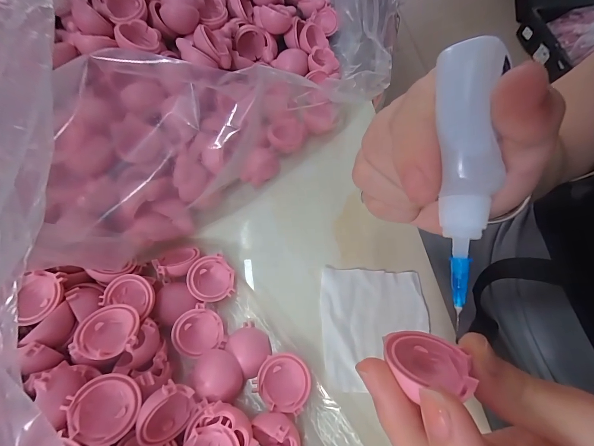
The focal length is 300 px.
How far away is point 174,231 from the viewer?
0.20m

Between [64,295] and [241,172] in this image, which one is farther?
[241,172]

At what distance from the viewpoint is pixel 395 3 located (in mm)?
243

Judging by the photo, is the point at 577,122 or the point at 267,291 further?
the point at 577,122

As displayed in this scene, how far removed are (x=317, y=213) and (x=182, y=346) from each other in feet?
0.42

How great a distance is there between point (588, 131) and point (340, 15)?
23.7cm

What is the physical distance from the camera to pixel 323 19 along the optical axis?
303mm

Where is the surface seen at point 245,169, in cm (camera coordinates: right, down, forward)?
(-3.9, -4.2, 23.1)

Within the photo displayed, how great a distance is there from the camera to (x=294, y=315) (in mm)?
196

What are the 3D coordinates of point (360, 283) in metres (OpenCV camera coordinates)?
(0.043, 0.041, 0.202)

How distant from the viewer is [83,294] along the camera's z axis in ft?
0.57

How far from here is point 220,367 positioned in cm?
16.9

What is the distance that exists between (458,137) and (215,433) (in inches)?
6.72

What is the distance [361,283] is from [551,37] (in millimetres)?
1781

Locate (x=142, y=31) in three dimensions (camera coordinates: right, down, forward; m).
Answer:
(-0.116, -0.143, 0.223)

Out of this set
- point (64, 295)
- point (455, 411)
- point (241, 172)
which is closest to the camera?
point (455, 411)

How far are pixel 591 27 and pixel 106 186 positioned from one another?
6.245 ft

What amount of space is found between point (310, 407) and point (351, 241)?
10.8cm

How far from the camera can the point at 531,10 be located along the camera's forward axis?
1405 mm

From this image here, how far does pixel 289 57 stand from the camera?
0.877ft

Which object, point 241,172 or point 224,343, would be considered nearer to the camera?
point 224,343

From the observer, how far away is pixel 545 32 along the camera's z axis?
1.35 meters

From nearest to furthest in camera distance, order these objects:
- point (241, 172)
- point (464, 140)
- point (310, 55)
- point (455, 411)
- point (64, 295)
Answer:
point (455, 411)
point (464, 140)
point (64, 295)
point (241, 172)
point (310, 55)
